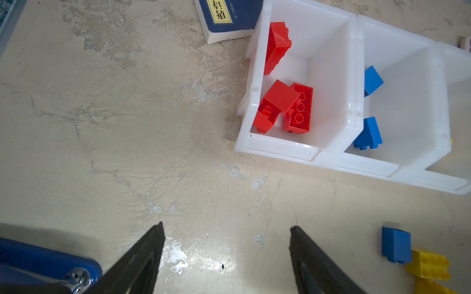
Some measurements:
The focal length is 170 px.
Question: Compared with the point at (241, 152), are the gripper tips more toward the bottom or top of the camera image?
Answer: bottom

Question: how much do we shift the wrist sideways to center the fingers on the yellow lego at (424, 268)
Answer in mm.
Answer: right 281 millimetres

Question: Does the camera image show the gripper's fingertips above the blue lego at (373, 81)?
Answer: no

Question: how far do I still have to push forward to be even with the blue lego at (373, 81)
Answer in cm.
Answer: 19.9 centimetres

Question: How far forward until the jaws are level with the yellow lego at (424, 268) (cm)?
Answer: 7.0 centimetres

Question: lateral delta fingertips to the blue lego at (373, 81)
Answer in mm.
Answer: right 225 millimetres

